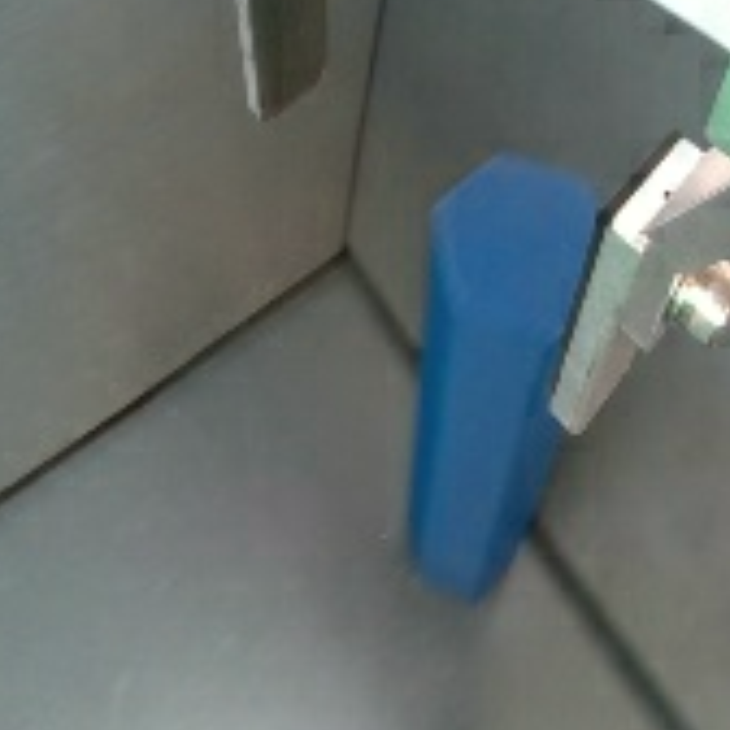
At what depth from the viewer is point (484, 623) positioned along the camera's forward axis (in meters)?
0.291

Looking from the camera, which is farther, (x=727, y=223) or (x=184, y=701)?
(x=184, y=701)

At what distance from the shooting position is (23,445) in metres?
0.311

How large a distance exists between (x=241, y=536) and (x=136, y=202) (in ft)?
0.417

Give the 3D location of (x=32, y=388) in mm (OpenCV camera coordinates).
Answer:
(-151, 8, 310)

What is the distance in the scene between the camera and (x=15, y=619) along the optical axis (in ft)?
0.959

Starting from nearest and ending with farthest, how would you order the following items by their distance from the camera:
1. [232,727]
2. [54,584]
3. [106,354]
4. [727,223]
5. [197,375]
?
[727,223], [232,727], [54,584], [106,354], [197,375]

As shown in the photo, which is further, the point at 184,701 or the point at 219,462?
the point at 219,462

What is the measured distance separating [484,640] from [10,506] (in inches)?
8.61

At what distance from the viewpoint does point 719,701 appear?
256 mm

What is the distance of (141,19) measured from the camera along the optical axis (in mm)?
311

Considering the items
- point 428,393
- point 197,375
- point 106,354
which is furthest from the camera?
point 197,375

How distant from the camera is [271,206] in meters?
0.349

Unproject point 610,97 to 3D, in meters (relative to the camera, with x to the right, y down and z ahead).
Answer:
(0.105, -0.086, 0.288)

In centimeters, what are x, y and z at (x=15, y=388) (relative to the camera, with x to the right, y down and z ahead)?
(-15.7, 0.8, 30.7)

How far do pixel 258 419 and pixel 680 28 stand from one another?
0.227 metres

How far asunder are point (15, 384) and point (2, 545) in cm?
5.4

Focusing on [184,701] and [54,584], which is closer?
[184,701]

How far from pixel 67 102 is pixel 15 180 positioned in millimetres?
34

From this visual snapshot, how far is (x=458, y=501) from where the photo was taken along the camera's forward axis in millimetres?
241

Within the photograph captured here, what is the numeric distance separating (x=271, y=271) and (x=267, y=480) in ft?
0.274

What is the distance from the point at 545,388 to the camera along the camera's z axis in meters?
0.188

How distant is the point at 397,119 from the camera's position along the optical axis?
351mm
